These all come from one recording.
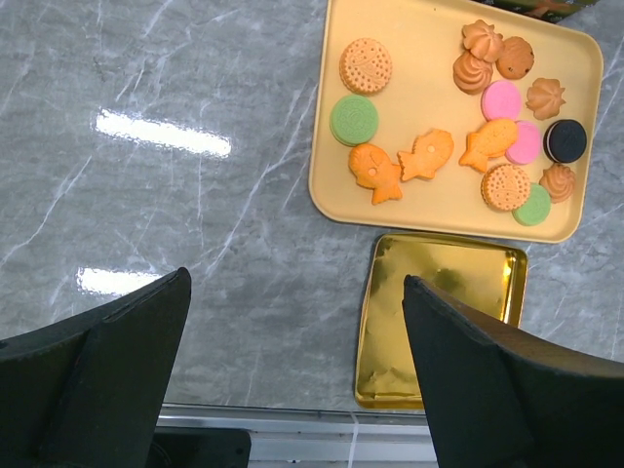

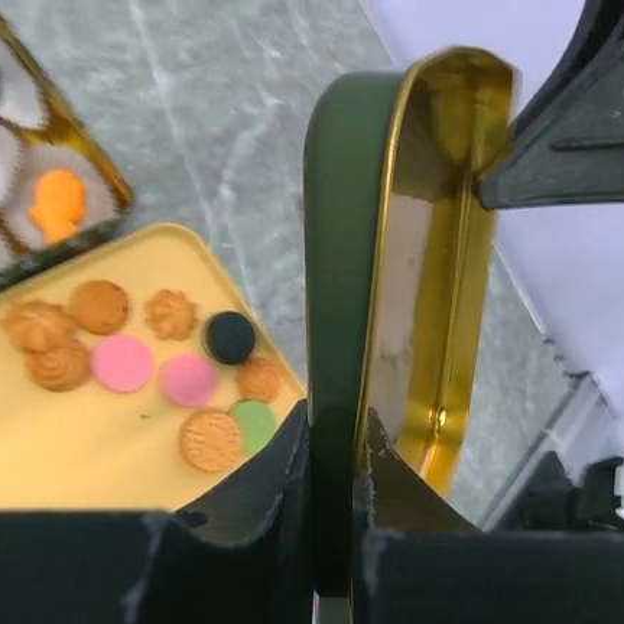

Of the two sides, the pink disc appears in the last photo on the left.
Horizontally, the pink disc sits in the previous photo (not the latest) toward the right.
